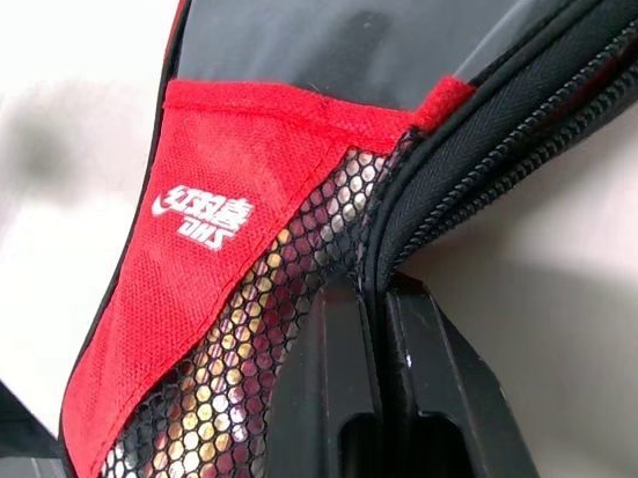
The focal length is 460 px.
What's the distance from my viewpoint to the spot at pixel (552,428)? Roughly is fine. -> roughly 4in
Could you estimate how far the spot at pixel (117,403) is from the camera? Roughly is fine. -> roughly 5in
Of the spot at pixel (247,232) and the spot at pixel (215,79), which is a longer way from the camera? -> the spot at pixel (215,79)
